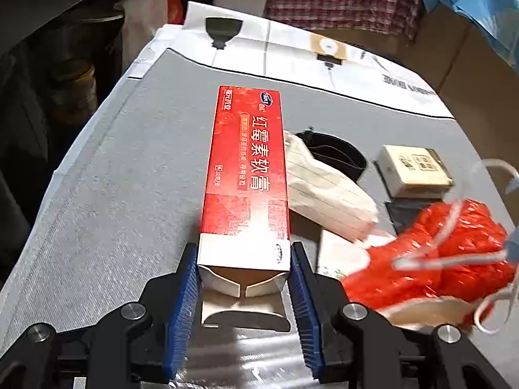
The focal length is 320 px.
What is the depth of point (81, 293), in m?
0.165
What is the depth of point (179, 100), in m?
0.317
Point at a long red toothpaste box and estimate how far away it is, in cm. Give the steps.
Pixel: (246, 201)
Endpoints: (205, 189), (286, 194)
Apparent span = sqrt((286 - 205)^2 + (194 - 189)^2) = 81 px
Real span ≈ 3.3 cm
Depth = focal length * real span / apparent span = 320 * 3.3 / 81 = 13.0 cm
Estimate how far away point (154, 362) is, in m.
0.063
